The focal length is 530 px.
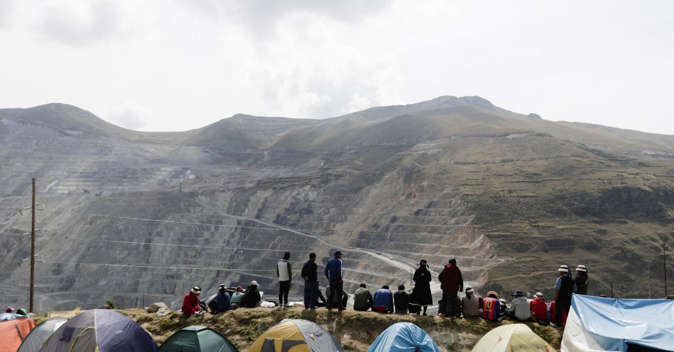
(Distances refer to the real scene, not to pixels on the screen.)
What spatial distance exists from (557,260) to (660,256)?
12680 millimetres

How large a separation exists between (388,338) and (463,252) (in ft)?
212

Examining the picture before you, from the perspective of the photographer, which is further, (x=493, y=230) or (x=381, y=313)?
(x=493, y=230)

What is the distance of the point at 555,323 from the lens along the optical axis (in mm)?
14616

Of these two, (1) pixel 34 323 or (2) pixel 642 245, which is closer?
(1) pixel 34 323

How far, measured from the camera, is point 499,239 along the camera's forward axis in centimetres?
7264

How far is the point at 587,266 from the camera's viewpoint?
65085 millimetres

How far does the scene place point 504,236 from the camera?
73191 millimetres

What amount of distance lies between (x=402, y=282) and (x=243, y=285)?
2658cm

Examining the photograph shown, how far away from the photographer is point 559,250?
228ft

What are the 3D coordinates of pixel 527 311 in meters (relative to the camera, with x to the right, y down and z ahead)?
(5.35, 3.81, 14.84)

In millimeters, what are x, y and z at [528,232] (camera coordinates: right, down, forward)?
(26720, 7943, 73703)

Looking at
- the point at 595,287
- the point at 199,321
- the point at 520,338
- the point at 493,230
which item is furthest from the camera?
the point at 493,230

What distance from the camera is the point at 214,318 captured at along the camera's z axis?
664 inches

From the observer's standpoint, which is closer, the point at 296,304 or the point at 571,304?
the point at 571,304

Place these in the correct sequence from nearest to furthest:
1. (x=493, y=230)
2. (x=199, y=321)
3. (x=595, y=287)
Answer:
1. (x=199, y=321)
2. (x=595, y=287)
3. (x=493, y=230)

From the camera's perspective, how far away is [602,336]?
37.0 ft

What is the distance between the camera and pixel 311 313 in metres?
16.3

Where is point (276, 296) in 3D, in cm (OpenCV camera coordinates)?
(-851, 1702, 7527)

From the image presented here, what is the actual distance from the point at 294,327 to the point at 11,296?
83377 mm

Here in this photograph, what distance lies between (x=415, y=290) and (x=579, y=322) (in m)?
5.20

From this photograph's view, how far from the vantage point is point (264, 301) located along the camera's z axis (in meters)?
18.4

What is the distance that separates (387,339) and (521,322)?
5258mm
